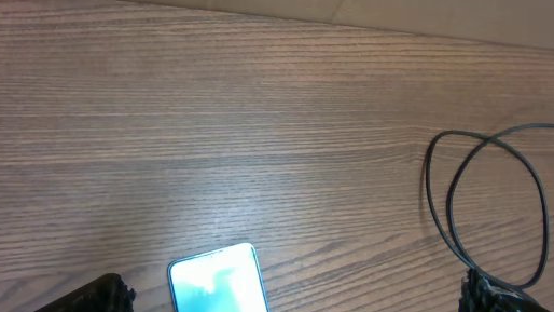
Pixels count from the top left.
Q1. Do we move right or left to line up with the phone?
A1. Left.

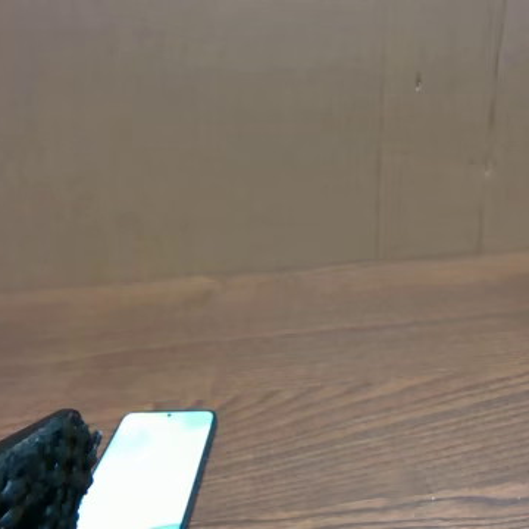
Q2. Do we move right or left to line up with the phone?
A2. Left.

